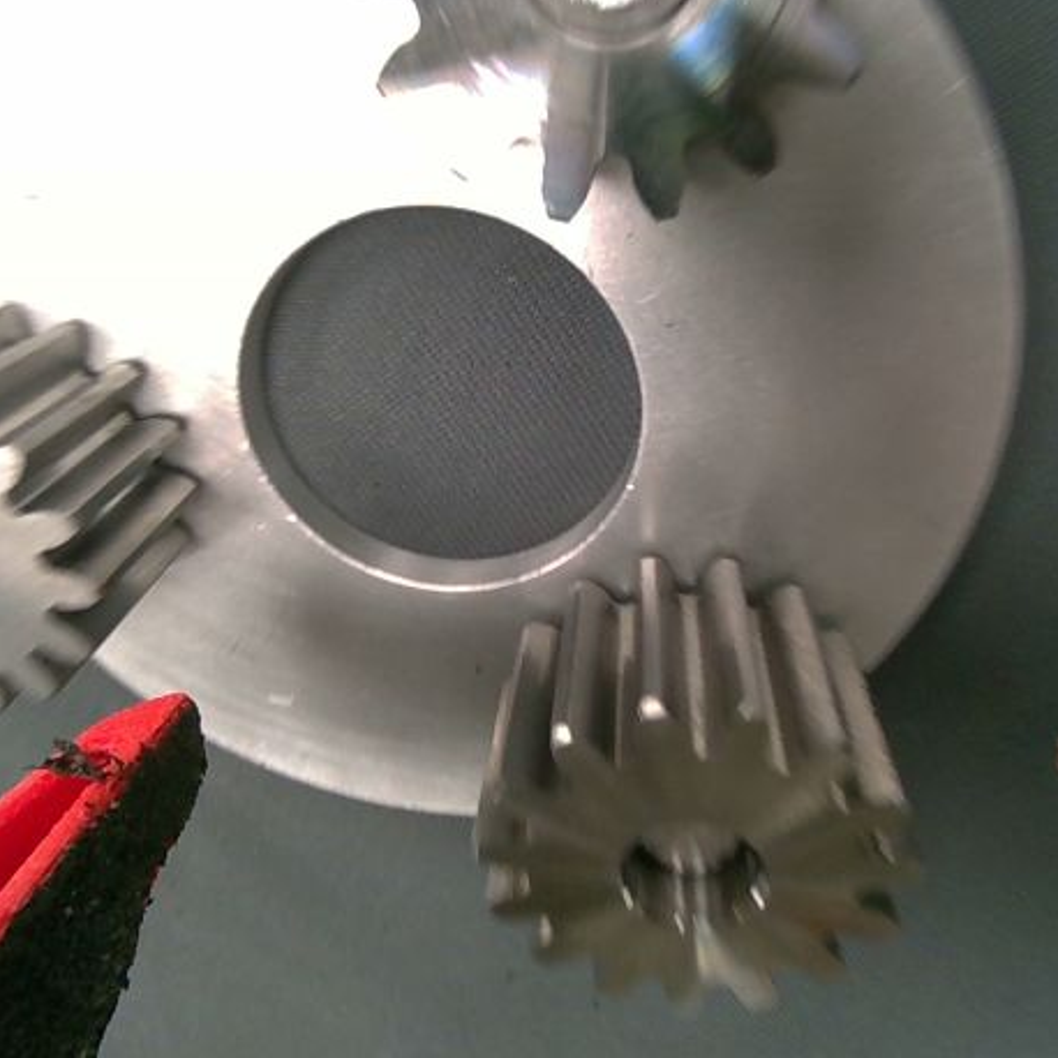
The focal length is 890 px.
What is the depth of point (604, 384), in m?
0.114
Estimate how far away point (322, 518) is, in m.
0.122
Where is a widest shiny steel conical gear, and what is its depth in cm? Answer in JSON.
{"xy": [696, 788], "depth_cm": 9.5}
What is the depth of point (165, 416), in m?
0.112
